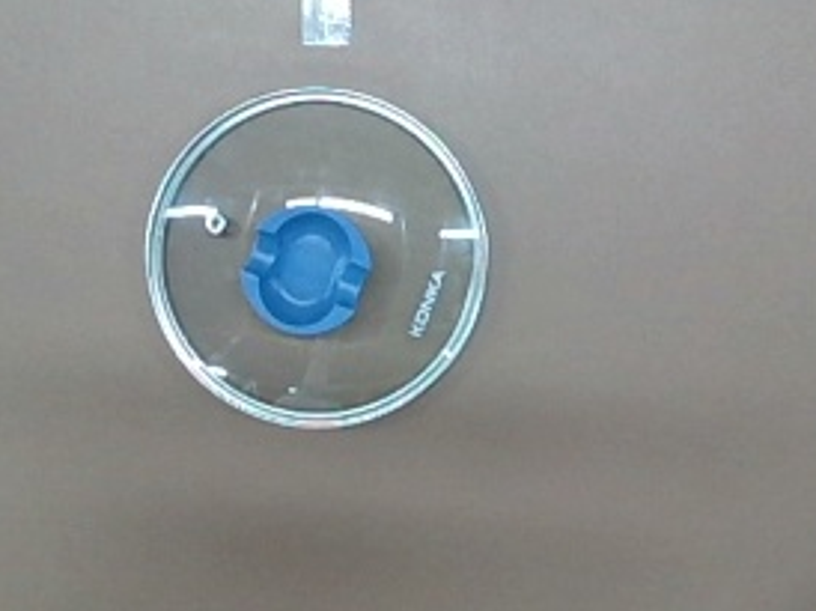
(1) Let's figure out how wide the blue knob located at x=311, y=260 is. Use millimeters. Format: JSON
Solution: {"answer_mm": 52}
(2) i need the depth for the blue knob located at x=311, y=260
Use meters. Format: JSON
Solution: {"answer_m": 0.538}
